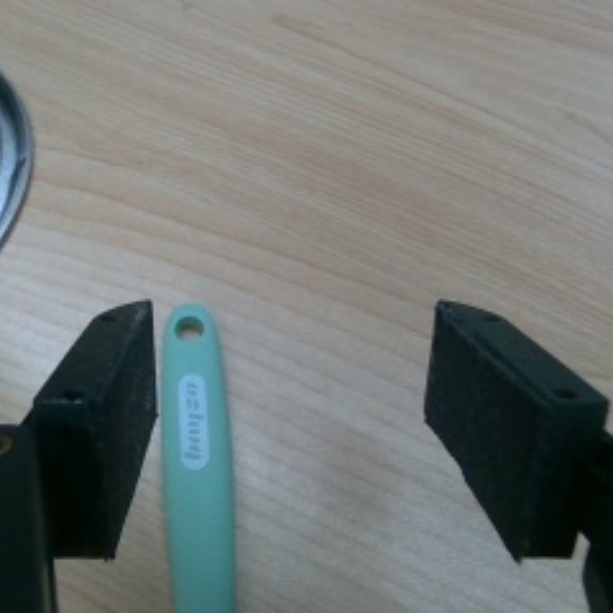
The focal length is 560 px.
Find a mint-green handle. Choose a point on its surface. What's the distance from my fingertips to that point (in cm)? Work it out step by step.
Where the fingertips would meet: pixel (290, 338), depth ≈ 11.2 cm
Mint-green handle: pixel (197, 445), depth ≈ 13.8 cm
Forward = object depth - fingertip depth = 13.8 - 11.2 = 2.6 cm
Right of the fingertips ≈ -2.1 cm
Down from the fingertips ≈ 2.8 cm
Total distance = √(forward² + right² + down²) = √(2.6² + (-2.1)² + 2.8²) = 4.4 cm
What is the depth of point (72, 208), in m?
0.18
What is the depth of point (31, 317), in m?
0.16
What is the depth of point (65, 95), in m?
0.20
